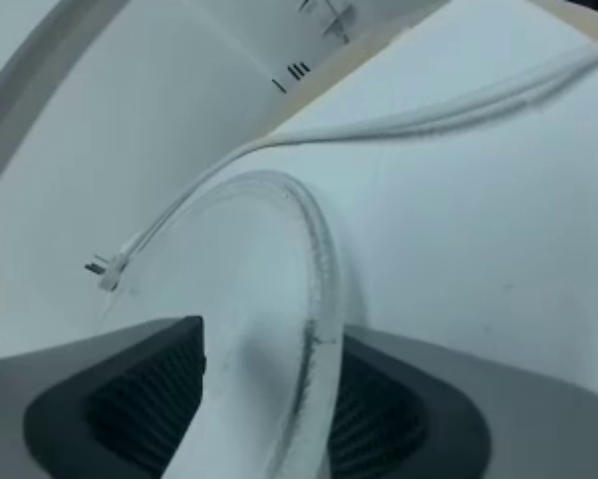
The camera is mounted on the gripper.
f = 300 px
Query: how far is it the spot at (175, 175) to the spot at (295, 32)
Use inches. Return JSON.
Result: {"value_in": 37.0}
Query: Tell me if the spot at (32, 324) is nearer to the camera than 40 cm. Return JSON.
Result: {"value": false}
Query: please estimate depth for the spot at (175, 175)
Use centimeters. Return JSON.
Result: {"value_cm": 111.9}
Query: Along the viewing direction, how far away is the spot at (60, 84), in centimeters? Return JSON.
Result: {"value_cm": 74.9}
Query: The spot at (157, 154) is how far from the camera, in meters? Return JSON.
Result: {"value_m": 1.051}
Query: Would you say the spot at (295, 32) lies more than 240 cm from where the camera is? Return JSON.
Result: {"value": false}
